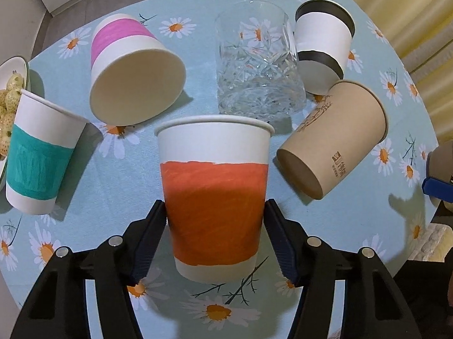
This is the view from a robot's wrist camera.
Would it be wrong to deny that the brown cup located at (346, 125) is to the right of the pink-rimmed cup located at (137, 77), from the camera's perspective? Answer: Yes
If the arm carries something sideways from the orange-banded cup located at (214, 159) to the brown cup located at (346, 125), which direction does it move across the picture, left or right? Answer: Right
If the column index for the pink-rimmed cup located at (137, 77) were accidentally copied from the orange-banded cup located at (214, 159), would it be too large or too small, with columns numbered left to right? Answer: Too large
